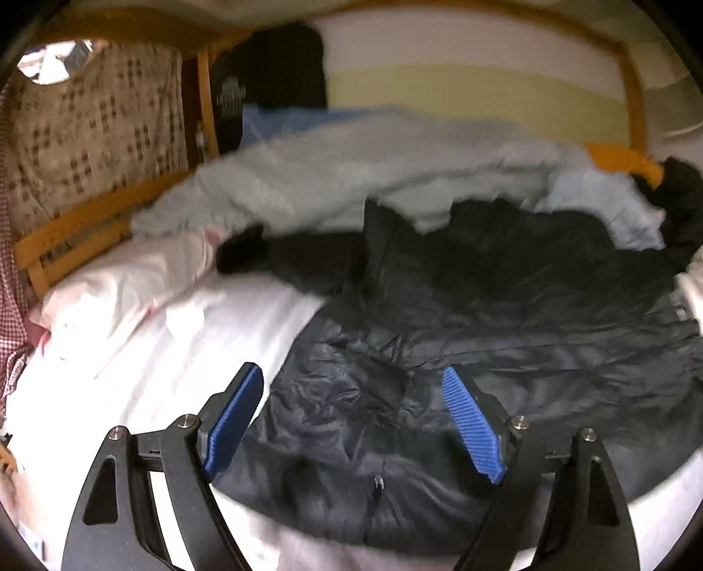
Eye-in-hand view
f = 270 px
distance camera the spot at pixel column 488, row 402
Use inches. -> 3.1
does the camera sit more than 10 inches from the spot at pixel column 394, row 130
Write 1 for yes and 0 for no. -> 1
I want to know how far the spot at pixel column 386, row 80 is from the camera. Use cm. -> 77.6
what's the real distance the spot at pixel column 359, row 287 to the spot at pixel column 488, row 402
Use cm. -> 28.9
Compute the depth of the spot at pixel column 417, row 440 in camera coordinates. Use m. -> 0.165
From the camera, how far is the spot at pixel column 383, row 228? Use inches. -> 15.1
